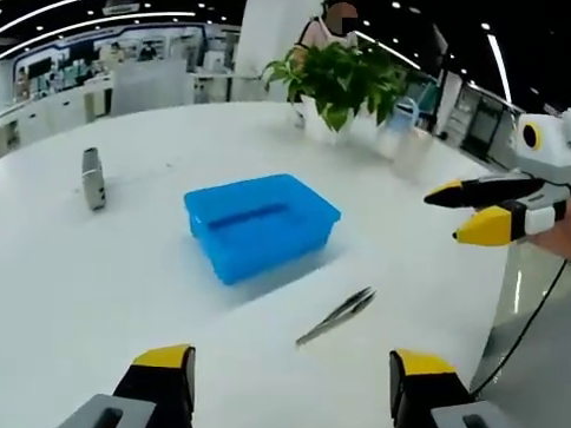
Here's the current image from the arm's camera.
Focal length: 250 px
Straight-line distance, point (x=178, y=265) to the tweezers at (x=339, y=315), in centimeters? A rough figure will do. 19 cm.
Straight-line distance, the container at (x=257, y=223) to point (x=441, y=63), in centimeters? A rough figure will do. 194 cm.
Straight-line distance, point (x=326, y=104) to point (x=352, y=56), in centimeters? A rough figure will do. 16 cm.
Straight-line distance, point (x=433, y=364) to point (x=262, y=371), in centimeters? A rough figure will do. 16 cm.
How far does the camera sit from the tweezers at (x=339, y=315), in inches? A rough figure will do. 10 in.
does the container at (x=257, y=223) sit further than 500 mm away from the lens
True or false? False.
